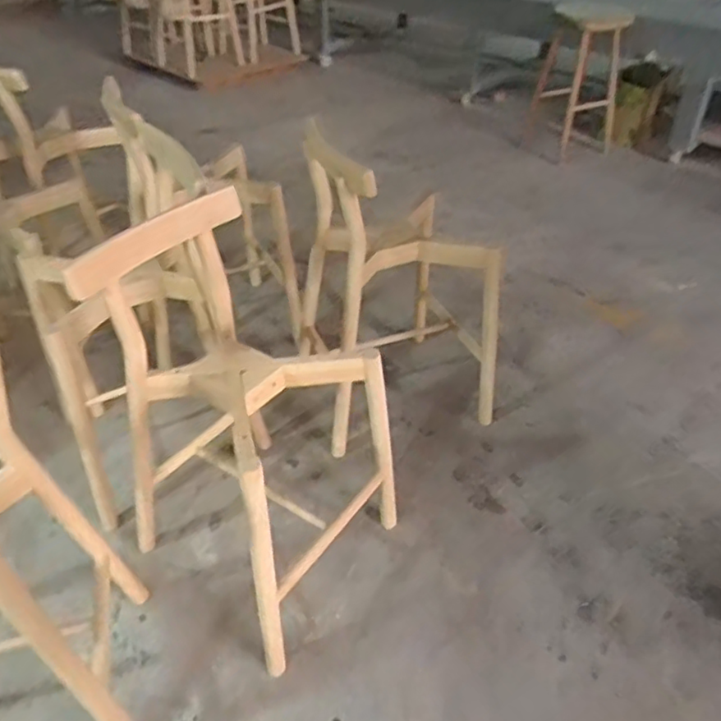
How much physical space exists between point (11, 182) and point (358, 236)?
4.846ft

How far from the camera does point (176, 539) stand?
1639 mm

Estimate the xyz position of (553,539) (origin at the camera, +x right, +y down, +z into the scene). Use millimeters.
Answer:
(499, 463, 1644)

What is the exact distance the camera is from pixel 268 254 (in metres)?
2.299

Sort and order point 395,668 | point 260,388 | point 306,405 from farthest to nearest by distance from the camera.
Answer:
point 306,405, point 395,668, point 260,388

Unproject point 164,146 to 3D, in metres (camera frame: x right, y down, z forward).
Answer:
(-0.443, -0.484, 1.441)

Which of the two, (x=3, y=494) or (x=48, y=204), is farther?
(x=48, y=204)

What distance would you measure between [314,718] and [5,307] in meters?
1.717

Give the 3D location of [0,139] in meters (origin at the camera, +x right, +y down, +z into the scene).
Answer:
(-1.221, -0.750, 2.161)

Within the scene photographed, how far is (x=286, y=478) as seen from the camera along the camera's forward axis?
1772mm

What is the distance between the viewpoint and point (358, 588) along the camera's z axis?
1540 millimetres

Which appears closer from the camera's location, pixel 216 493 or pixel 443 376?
pixel 216 493

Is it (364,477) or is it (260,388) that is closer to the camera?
(260,388)

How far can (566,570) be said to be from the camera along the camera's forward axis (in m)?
1.575

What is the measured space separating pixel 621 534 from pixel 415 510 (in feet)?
1.769

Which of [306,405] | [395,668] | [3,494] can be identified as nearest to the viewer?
[3,494]

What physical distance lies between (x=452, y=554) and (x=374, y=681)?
1.277ft

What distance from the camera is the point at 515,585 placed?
1.535 meters

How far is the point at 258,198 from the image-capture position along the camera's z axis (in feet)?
6.710

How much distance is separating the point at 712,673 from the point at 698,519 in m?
0.474

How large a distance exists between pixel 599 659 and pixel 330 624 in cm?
59.5

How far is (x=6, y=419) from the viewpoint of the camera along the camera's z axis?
1.018m

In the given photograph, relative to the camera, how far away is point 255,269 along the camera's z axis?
2.399m
